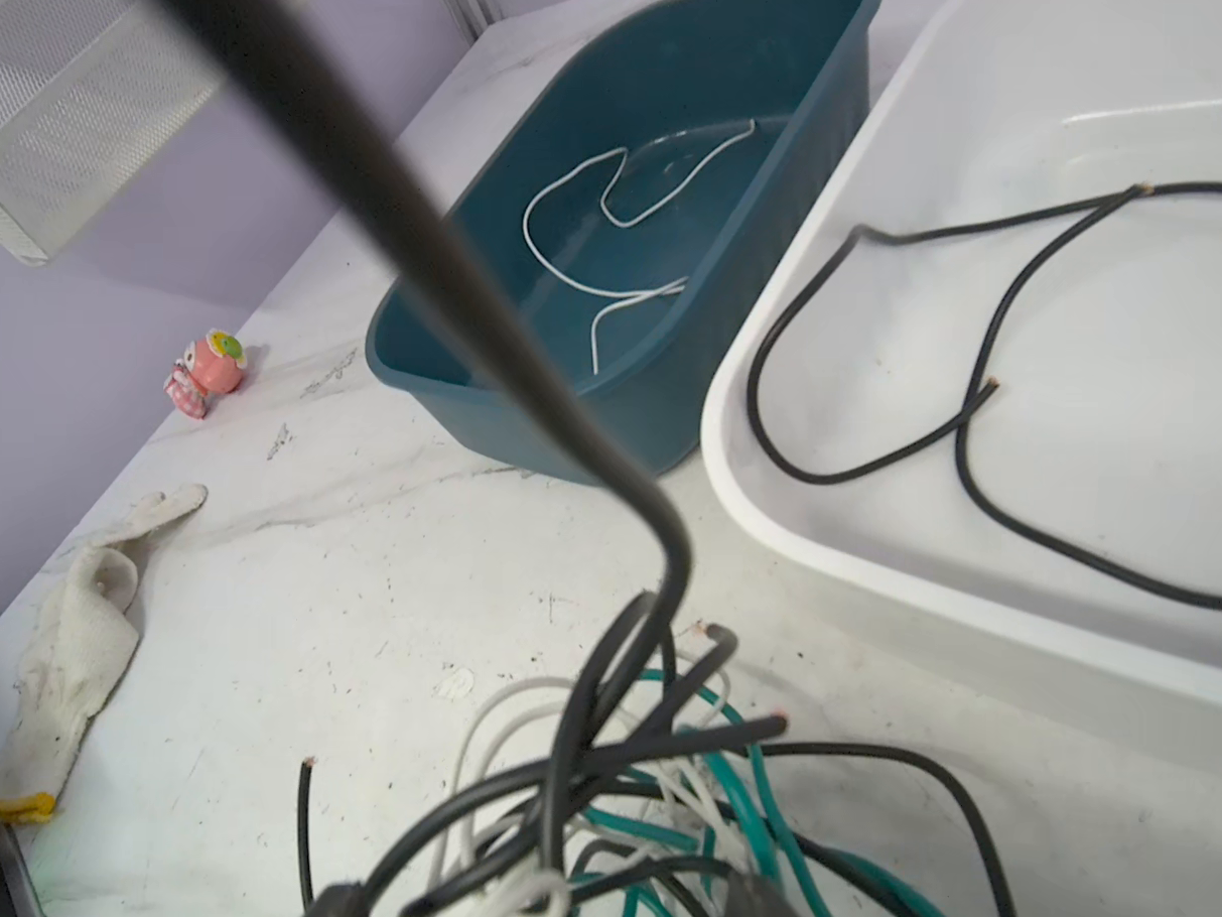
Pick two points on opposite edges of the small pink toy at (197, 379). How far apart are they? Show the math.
True size ≈ 6.1 cm
Opposite edges: (174, 402), (238, 342)
Apparent size = sqrt((238 - 174)^2 + (402 - 342)^2) = 88 px
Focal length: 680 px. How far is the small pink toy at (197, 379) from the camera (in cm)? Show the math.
Distance = focal length * true size / apparent size = 680 * 6.1 / 88 = 47.1 cm
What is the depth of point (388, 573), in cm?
31.6
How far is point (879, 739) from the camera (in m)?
0.18
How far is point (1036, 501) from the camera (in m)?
0.20
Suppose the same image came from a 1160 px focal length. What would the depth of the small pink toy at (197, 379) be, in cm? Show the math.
Distance = focal length * true size / apparent size = 1160 * 6.1 / 88 = 80.4 cm
